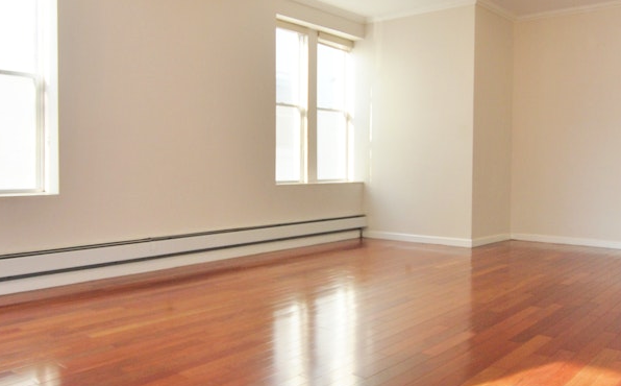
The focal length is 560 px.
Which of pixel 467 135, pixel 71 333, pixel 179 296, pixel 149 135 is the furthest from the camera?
pixel 467 135

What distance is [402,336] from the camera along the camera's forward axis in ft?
10.2

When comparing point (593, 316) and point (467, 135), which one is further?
point (467, 135)

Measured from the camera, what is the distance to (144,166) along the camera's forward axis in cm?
491

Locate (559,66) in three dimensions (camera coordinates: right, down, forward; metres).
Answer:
(3.11, -1.59, 6.95)

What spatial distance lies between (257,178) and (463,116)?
8.35 feet

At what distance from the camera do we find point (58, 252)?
14.2 feet

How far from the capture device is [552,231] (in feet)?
23.2

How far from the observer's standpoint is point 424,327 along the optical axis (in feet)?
10.8

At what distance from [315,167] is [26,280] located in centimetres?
358

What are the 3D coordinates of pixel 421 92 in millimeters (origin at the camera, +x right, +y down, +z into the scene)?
(1381, -1256, 6924)

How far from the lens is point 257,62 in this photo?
5963 mm

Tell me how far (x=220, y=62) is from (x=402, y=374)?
391 centimetres

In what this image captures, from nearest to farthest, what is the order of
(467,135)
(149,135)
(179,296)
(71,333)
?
1. (71,333)
2. (179,296)
3. (149,135)
4. (467,135)

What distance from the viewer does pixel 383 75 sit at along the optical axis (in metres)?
7.30

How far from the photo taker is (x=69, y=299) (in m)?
3.97

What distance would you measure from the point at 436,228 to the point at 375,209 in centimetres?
94

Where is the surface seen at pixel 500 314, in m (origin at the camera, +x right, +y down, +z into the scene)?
(1.21, 0.77, 3.58)

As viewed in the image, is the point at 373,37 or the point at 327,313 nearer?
the point at 327,313

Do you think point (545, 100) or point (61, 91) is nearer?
point (61, 91)

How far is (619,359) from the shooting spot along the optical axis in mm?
2750

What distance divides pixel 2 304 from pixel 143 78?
84.3 inches

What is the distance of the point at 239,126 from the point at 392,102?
2359mm
